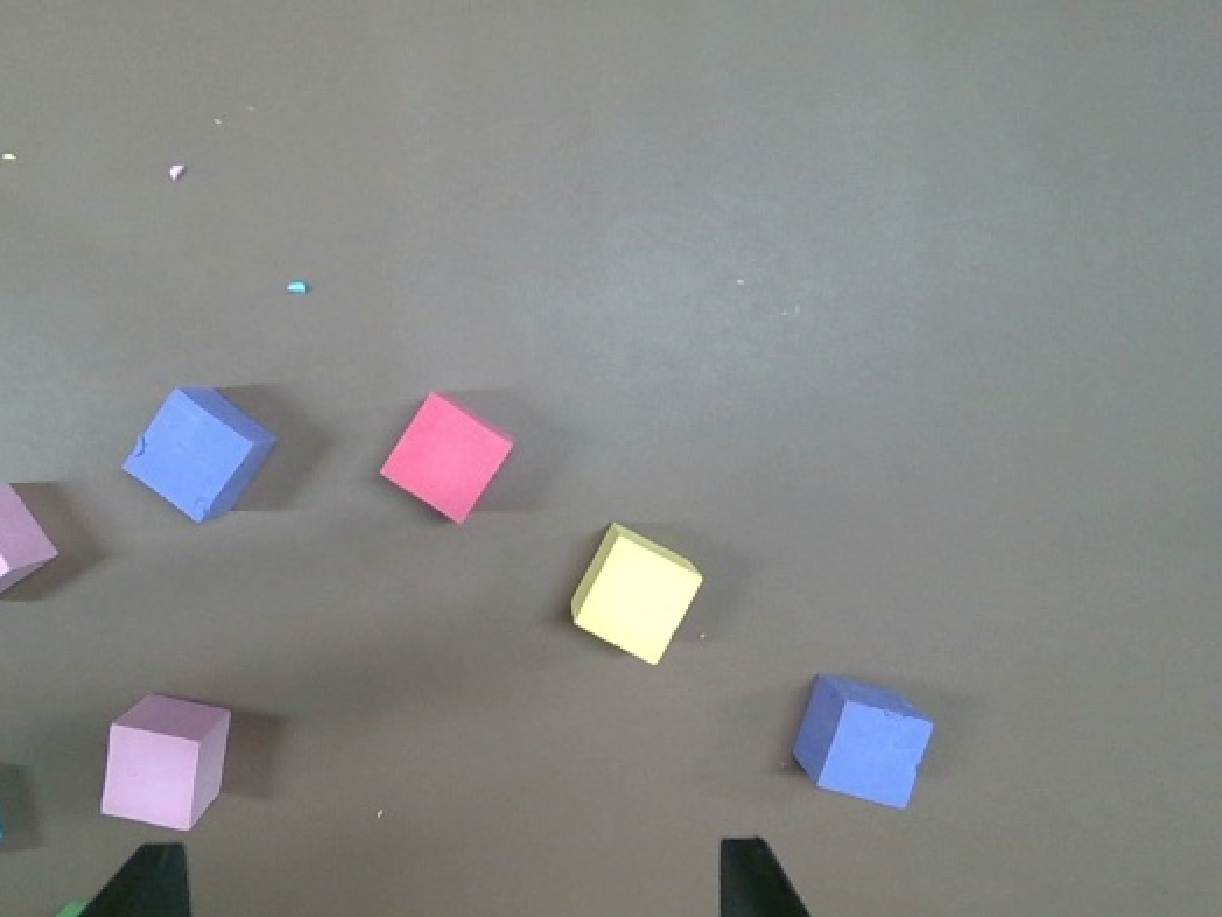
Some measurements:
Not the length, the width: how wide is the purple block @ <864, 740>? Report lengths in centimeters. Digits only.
7.9
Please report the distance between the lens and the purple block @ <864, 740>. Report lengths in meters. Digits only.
0.562
